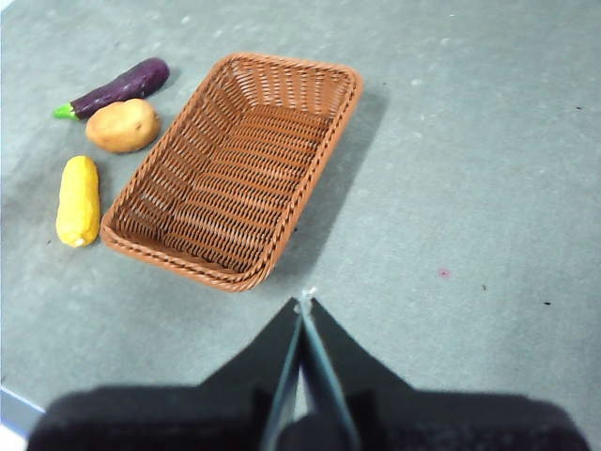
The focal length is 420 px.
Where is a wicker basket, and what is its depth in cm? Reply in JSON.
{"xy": [209, 209], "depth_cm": 48.1}
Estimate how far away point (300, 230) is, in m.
0.46
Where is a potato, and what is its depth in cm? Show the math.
Location: (124, 126)
Opposite edges: (93, 142), (154, 111)
Apparent size = √((154 − 93)² + (142 − 111)²) = 68 px
Real size ≈ 8.6 cm
Distance from the camera = focal length × real size ÷ apparent size = 420 × 8.6 ÷ 68 = 53.1 cm
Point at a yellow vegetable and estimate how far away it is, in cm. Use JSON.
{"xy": [78, 215], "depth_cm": 47.7}
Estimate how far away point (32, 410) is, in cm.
40.6
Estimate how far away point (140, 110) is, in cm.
53.7
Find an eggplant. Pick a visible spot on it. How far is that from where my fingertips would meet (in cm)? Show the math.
Where the fingertips would meet: at (307, 305), depth ≈ 13.4 cm
Eggplant: at (136, 84), depth ≈ 59.9 cm
Forward = object depth − fingertip depth = 59.9 − 13.4 = 46.5 cm
Right of the fingertips ≈ -24.1 cm
Down from the fingertips ≈ -22.3 cm
Straight-line distance = √(forward² + right² + down²) = √(46.5² + (-24.1)² + (-22.3)²) = 56.9 cm
